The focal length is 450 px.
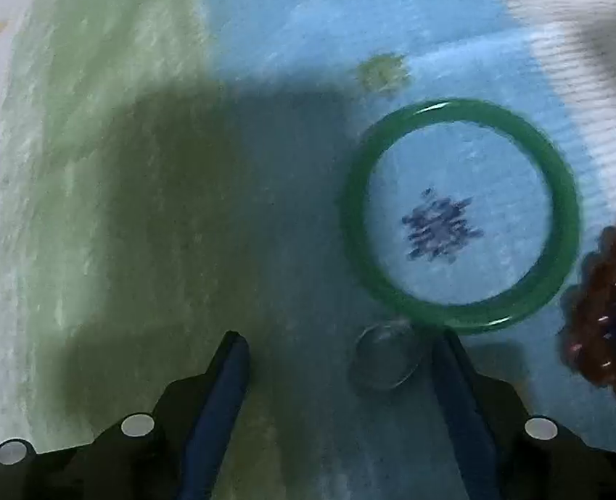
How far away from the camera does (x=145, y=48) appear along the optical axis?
16.2 centimetres

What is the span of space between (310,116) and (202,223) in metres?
0.050

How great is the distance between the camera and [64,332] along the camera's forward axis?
12.8 cm

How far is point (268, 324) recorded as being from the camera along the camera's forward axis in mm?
125

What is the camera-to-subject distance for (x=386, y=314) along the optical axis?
0.123 m

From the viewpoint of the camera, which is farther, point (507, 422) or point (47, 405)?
point (47, 405)

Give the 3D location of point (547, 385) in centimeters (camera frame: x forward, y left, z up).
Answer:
(11.0, -6.8, -4.0)

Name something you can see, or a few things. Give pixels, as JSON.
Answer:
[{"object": "green bangle", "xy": [460, 214]}, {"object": "small clear ring", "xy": [382, 359]}]

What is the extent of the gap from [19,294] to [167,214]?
0.208 ft

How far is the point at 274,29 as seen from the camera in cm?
15.6

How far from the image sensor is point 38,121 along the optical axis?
0.157m

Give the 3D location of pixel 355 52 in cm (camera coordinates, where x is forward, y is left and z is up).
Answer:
(14.8, -1.6, 7.1)

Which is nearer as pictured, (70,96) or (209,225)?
(209,225)

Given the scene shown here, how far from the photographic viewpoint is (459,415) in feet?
0.283

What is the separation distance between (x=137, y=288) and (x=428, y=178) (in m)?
0.096

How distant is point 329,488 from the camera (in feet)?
0.357

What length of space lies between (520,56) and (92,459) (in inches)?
6.76

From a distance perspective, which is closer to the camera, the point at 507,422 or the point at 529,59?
the point at 507,422
